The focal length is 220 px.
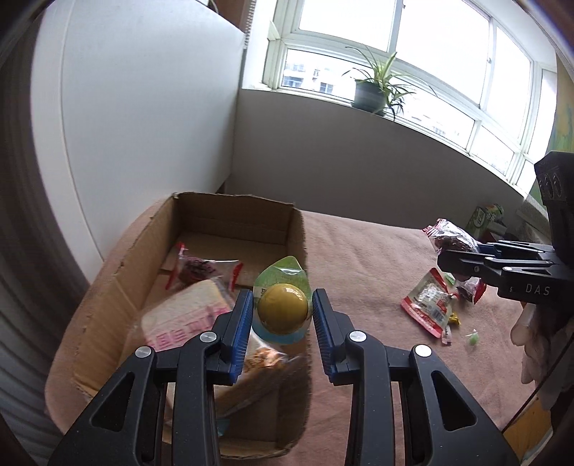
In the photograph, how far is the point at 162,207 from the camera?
22.9 centimetres

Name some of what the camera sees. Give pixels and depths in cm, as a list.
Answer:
- potted plant [373,89]: 58.6 cm
- cardboard box [118,286]: 15.4 cm

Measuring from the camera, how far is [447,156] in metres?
0.628

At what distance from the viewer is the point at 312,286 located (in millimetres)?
255

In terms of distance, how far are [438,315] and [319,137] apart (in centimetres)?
62.1

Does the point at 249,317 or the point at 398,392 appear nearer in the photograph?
the point at 249,317

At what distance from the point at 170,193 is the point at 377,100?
706 mm

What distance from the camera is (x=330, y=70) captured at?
3.548ft

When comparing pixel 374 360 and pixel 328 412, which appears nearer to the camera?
pixel 374 360

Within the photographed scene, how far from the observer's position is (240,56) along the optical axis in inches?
19.57

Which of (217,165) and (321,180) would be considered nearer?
(217,165)

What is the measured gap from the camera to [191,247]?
26.7cm

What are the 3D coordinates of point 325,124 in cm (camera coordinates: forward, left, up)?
(63.6, -13.9, 36.7)

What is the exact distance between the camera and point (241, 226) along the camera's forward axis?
0.932ft

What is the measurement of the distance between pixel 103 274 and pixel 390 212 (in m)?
0.890

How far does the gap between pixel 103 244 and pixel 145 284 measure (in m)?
0.087

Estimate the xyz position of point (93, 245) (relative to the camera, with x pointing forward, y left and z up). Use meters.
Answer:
(0.184, 0.216, -0.008)

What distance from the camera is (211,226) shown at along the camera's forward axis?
0.285 m
